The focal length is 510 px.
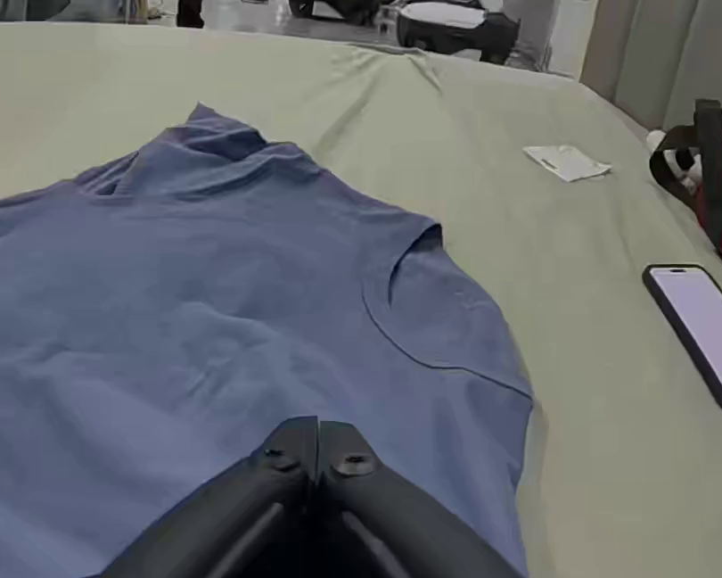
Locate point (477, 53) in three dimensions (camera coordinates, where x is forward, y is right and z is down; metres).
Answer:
(2.632, 0.685, -1.320)

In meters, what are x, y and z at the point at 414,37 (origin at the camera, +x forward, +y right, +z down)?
(2.644, 0.326, -1.418)

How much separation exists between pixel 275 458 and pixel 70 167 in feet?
1.37

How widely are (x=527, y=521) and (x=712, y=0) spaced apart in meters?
0.76

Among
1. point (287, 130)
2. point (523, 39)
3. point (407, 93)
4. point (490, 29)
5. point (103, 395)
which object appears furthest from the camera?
point (523, 39)

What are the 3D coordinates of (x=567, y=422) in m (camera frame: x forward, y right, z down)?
(0.284, 0.122, 0.082)

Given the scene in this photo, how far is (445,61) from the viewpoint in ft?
2.94

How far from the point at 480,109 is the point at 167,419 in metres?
0.62

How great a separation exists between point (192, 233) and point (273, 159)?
4.25 inches

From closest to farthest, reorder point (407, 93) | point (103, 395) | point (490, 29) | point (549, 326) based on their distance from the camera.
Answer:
point (103, 395), point (549, 326), point (407, 93), point (490, 29)

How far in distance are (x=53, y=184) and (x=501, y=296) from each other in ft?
1.23

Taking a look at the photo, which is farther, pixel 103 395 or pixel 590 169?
pixel 590 169

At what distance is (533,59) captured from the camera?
2.92m

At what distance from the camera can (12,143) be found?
1.373ft

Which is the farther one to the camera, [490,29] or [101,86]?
[490,29]

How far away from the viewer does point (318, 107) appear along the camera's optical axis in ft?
1.97

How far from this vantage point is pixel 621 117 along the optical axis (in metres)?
0.79

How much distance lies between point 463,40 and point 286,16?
146.6 cm

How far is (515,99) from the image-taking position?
75.9cm

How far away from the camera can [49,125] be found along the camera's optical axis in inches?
18.06

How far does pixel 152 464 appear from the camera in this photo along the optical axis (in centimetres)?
22.1

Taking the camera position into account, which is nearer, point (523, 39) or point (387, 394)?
point (387, 394)

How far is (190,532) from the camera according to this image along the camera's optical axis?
0.07 m
